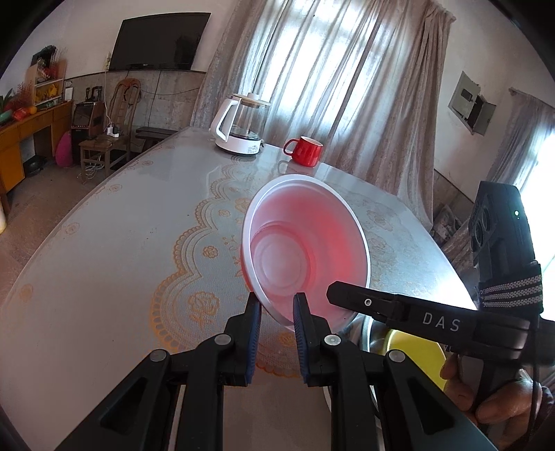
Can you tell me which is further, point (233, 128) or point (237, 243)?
point (233, 128)

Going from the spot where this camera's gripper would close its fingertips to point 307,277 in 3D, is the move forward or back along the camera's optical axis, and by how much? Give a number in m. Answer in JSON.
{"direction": "forward", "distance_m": 0.043}

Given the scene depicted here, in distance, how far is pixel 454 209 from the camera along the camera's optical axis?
80.63 inches

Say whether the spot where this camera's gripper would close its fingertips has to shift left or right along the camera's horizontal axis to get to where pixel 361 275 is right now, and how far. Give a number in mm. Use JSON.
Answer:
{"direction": "right", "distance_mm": 69}

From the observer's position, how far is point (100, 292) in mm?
163

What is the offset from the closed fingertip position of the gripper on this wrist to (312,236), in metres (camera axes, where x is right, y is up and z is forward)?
(0.030, 0.039, 0.042)

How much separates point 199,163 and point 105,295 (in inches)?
14.46

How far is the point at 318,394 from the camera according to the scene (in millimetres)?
168

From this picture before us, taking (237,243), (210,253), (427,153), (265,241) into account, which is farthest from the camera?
(427,153)

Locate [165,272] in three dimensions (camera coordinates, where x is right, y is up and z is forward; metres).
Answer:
(-0.125, -0.035, 0.218)

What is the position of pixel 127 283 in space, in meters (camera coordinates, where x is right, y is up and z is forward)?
(-0.160, -0.045, 0.187)

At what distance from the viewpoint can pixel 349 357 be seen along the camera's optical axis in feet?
0.206

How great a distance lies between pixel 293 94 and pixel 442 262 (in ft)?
5.233

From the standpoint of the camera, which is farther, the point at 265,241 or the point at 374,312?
the point at 265,241

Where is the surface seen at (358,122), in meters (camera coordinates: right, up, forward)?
(0.708, 1.016, 1.519)

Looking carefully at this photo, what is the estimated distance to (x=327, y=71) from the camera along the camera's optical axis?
4.137 ft

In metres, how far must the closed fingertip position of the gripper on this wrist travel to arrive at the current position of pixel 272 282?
0.028

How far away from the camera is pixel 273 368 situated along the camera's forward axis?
0.589ft

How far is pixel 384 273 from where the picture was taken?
365 millimetres

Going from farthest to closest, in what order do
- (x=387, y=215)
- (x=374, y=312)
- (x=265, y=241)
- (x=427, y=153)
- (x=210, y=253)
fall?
(x=427, y=153)
(x=387, y=215)
(x=210, y=253)
(x=265, y=241)
(x=374, y=312)

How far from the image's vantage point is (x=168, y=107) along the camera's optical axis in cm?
149.1

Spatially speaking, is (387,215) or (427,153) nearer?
(387,215)

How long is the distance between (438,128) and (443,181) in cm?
71.4

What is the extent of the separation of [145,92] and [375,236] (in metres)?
2.210

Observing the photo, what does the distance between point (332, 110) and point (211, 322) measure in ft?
6.024

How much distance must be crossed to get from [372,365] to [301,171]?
2.013ft

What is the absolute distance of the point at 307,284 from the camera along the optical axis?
0.172 meters
